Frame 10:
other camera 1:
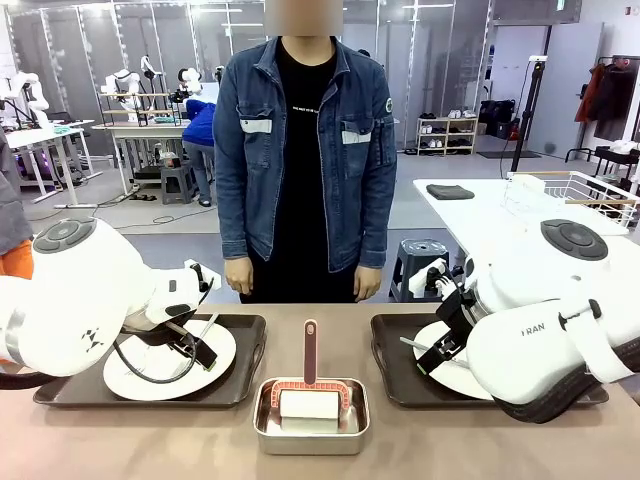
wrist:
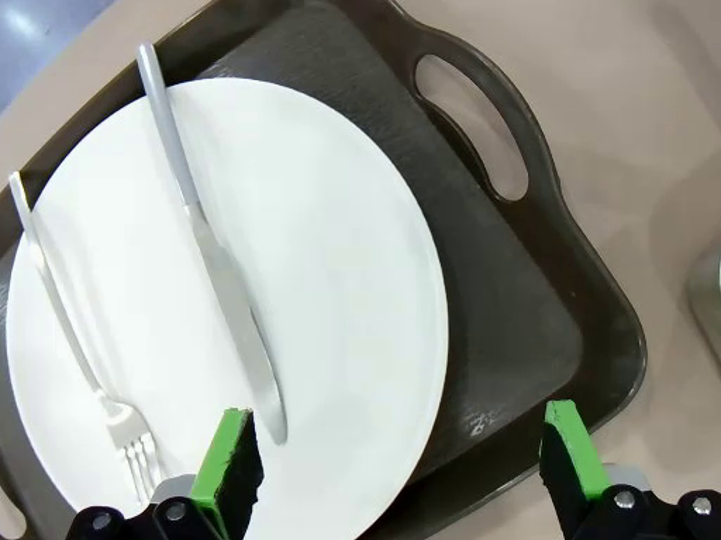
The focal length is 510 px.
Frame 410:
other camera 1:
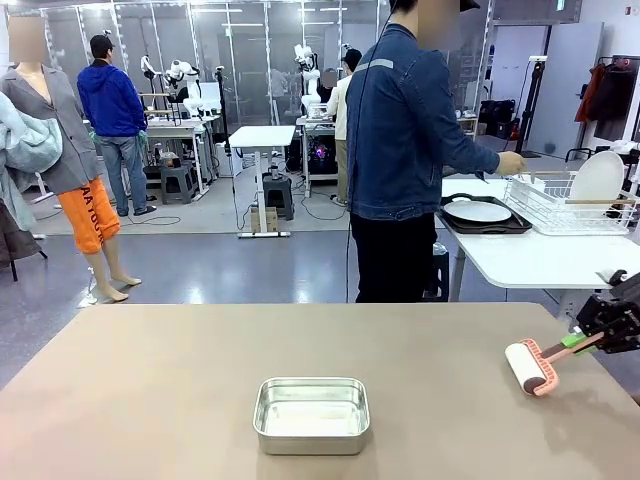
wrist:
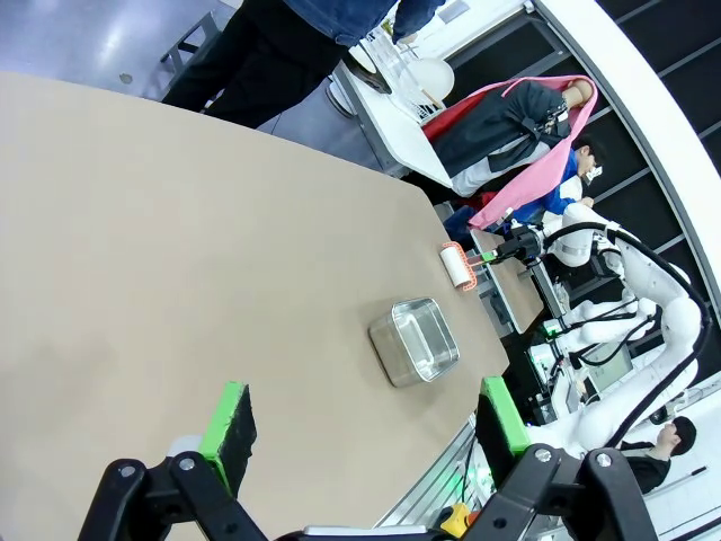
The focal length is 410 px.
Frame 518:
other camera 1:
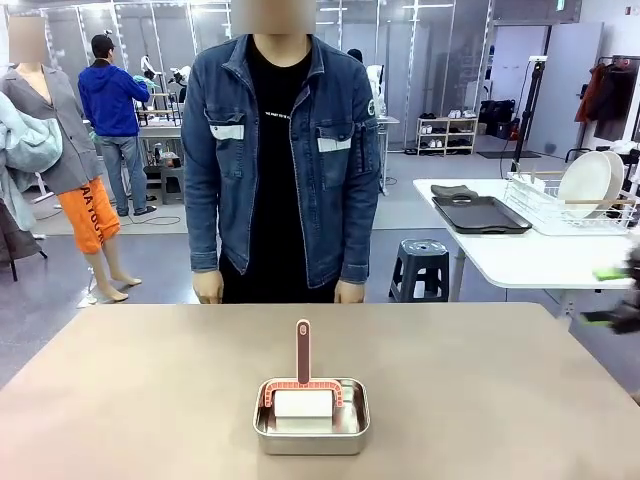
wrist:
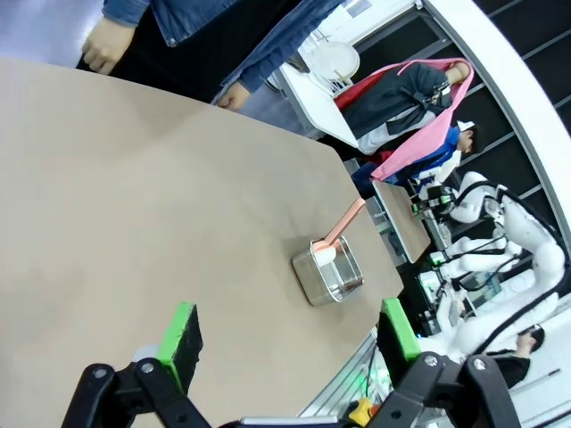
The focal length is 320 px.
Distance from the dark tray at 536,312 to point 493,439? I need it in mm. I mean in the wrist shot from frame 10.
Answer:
As the crow flies, point 493,439 to the dark tray at 536,312 is 63 mm.
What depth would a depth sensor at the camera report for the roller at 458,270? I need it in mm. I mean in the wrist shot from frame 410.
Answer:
In camera coordinates, the roller at 458,270 has a depth of 1033 mm.
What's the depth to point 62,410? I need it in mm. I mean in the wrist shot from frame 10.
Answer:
Relative to the camera, point 62,410 sits at a depth of 260 mm.
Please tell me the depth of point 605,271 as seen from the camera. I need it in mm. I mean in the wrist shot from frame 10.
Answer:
From the lens, point 605,271 is about 200 mm away.
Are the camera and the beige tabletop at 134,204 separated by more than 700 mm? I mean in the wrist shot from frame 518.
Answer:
No
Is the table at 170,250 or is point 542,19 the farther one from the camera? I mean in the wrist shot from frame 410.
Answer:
Between point 542,19 and the table at 170,250, the one that lies farther from the camera is point 542,19.
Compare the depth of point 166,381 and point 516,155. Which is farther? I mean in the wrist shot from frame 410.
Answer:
As for point 166,381 and point 516,155, the farther away is point 516,155.
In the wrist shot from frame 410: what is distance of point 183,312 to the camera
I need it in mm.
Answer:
In camera coordinates, point 183,312 has a depth of 371 mm.
